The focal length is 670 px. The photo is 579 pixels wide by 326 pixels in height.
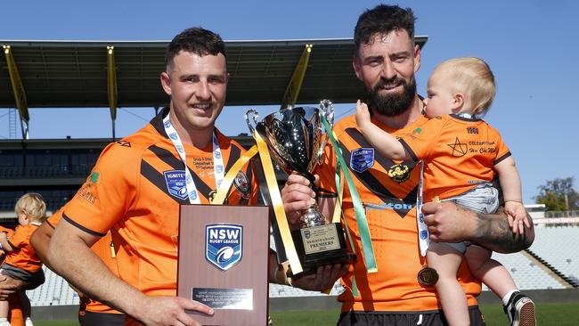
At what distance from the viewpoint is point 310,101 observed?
3077 cm

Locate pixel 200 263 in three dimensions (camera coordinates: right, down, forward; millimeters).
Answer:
(-317, 359, 2398)

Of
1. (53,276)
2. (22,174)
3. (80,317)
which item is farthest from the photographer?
(22,174)

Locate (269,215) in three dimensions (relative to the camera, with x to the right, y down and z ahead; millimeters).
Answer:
(-73, 189, 2436)

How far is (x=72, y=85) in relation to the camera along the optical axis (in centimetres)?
2681

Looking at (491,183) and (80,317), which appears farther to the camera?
(80,317)

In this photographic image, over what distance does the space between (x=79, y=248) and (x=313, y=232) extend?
915 millimetres

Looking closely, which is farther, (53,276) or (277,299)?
(53,276)

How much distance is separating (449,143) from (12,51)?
23.7m

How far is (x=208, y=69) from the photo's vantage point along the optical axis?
9.41 ft

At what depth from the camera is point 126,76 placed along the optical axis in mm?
26109

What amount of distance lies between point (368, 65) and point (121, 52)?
22.4m

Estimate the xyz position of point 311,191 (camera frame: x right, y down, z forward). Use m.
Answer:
(0.09, 0.11, 2.71)

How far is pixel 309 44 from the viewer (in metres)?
24.6

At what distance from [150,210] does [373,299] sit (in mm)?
1038

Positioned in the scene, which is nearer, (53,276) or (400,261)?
(400,261)

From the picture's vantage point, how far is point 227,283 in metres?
2.39

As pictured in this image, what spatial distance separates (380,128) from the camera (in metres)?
3.12

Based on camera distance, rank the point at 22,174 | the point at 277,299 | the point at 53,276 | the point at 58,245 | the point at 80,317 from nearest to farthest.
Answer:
the point at 58,245 < the point at 80,317 < the point at 277,299 < the point at 53,276 < the point at 22,174

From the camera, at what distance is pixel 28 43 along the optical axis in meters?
23.5

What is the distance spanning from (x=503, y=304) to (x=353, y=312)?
31.0 inches

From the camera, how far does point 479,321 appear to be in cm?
304

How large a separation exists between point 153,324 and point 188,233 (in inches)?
13.3
